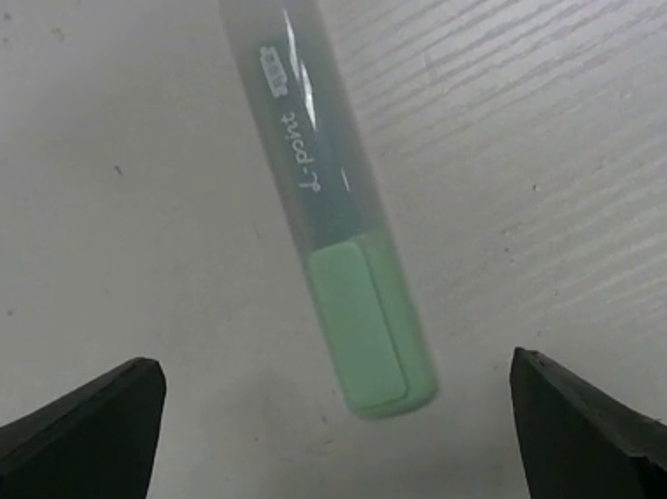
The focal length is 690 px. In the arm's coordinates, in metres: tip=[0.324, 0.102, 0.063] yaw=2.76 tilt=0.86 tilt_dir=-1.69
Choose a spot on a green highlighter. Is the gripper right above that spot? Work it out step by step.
Green highlighter: at (326, 196)
Where the gripper would land: (363, 354)
Offset right in the picture ≈ -0.010 m
Offset up in the picture ≈ 0.038 m
Picture right, in the arm's axes = (cos(yaw), sin(yaw)) = (cos(2.76), sin(2.76)) = (-0.928, 0.372)
Picture up, in the arm's axes = (-sin(yaw), cos(yaw)) = (-0.372, -0.928)
Move = offset right × picture right + offset up × picture up = -0.010 × (-0.928, 0.372) + 0.038 × (-0.372, -0.928) = (-0.005, -0.039) m
New position = tip + move = (0.324, 0.102) + (-0.005, -0.039) = (0.319, 0.063) m
Length of the move = √((-0.005)² + (-0.039)²) = 0.039 m
Lined up (within 0.02 m)? 0.039 ≥ 0.02, so no
